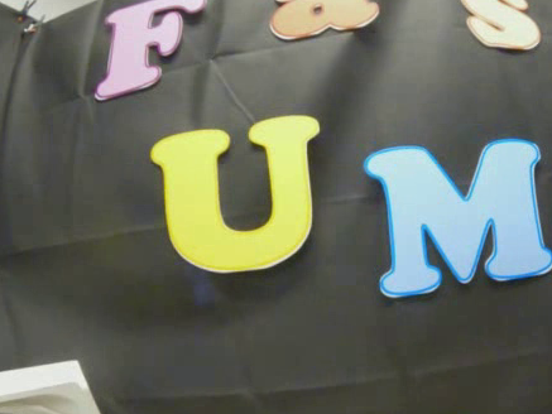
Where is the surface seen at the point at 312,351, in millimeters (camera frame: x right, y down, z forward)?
(67, 330, 764)

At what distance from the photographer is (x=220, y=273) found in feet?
2.708

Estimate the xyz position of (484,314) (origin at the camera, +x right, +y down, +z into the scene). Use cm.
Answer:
(41.0, 23.9, 69.5)

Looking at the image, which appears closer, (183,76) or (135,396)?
(135,396)

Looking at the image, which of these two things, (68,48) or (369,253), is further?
(68,48)

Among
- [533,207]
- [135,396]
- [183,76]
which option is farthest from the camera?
[183,76]

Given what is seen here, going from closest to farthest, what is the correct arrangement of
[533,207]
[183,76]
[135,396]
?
[533,207], [135,396], [183,76]

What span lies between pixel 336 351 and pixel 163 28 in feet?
3.286

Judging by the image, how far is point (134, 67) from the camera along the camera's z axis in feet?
3.171

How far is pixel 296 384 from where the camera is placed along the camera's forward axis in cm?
76.0

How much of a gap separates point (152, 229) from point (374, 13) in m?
0.759

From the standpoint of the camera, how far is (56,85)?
1.011 meters

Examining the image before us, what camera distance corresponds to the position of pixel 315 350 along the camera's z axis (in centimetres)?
76.3

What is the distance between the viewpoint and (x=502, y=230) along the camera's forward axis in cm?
71.2

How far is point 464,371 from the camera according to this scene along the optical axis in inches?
27.03

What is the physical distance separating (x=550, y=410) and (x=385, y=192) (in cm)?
66.8

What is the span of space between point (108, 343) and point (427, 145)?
2.844 ft

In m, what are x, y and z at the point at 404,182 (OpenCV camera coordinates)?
(0.253, -0.059, 0.773)

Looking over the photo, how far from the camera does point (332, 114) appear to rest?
83.4cm

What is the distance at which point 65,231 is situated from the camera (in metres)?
0.908

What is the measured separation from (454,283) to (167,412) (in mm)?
716

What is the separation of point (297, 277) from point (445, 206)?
337mm

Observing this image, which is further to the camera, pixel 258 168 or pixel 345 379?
pixel 258 168
